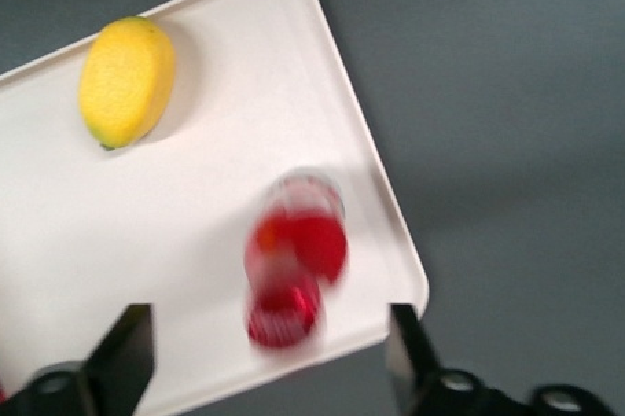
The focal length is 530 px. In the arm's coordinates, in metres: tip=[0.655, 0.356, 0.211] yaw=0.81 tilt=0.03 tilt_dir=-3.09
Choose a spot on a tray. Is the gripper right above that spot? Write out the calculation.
Tray: at (32, 251)
Spot straight below the gripper: (285, 213)
Error right in the image ≈ -0.182 m
Error up in the image ≈ -0.044 m
Image right, in the arm's axes = (cos(yaw), sin(yaw)) = (cos(0.81), sin(0.81)) = (0.689, 0.724)
Image up, in the arm's axes = (-sin(yaw), cos(yaw)) = (-0.724, 0.689)
Move = error right × image right + error up × image up = -0.182 × (0.689, 0.724) + (-0.044) × (-0.724, 0.689) = (-0.094, -0.162) m
Target = tip + move = (0.655, 0.356) + (-0.094, -0.162) = (0.561, 0.194) m
Length of the move = √((-0.094)² + (-0.162)²) = 0.187 m
Lined up (within 0.02 m)? 0.187 ≥ 0.02, so no
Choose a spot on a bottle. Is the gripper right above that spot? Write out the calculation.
Bottle: at (291, 278)
Spot straight below the gripper: (285, 213)
Error right in the image ≈ 0.005 m
Error up in the image ≈ -0.011 m
Image right, in the arm's axes = (cos(yaw), sin(yaw)) = (cos(0.81), sin(0.81)) = (0.689, 0.724)
Image up, in the arm's axes = (-sin(yaw), cos(yaw)) = (-0.724, 0.689)
Move = error right × image right + error up × image up = 0.005 × (0.689, 0.724) + (-0.011) × (-0.724, 0.689) = (0.011, -0.004) m
Target = tip + move = (0.655, 0.356) + (0.011, -0.004) = (0.666, 0.352) m
Length of the move = √(0.011² + (-0.004)²) = 0.012 m
Lined up (within 0.02 m)? 0.012 < 0.02, so yes
